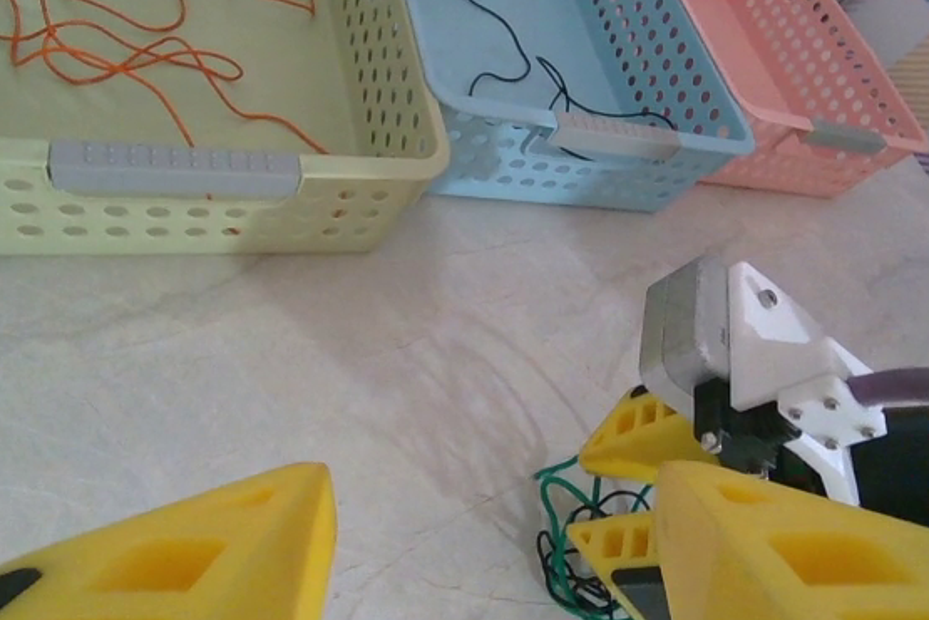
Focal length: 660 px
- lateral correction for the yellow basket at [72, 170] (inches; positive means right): -5.3
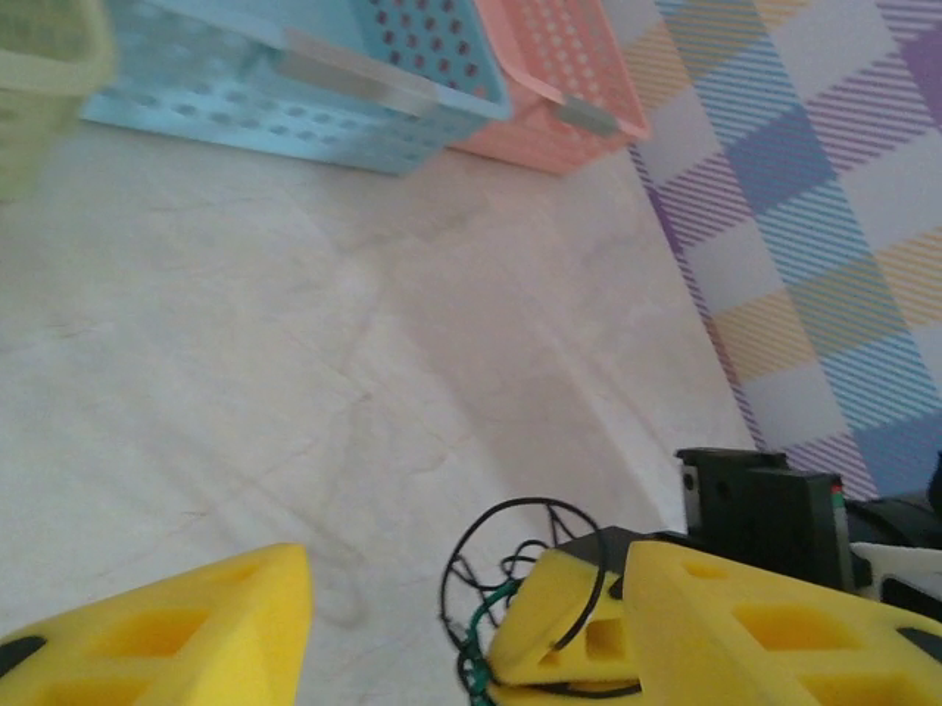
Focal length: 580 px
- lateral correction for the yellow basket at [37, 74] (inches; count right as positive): -4.2
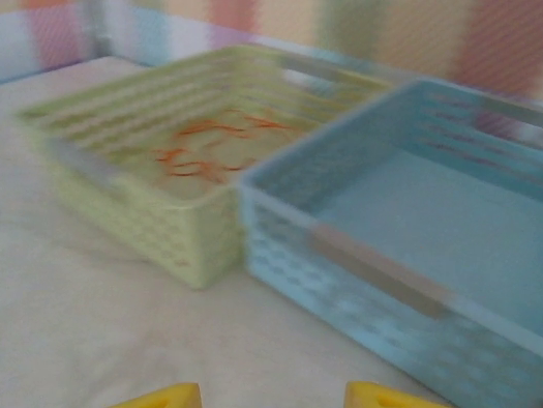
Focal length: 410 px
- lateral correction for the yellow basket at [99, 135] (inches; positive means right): -6.4
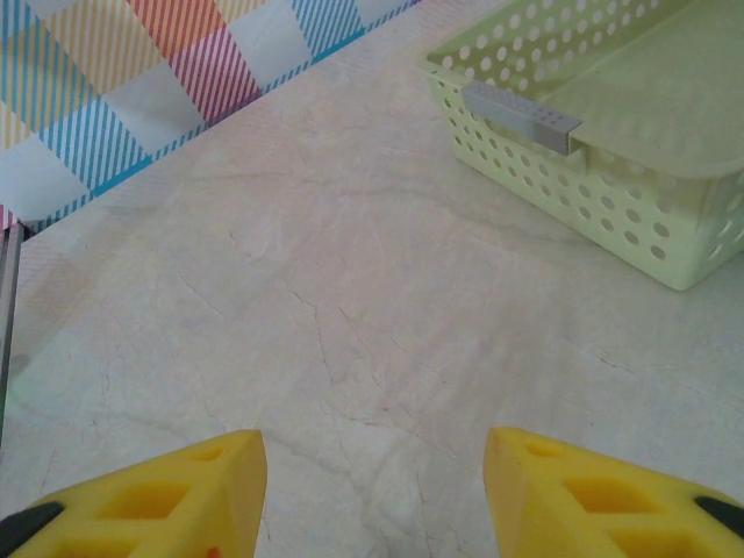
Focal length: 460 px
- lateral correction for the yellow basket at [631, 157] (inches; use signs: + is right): 4.0
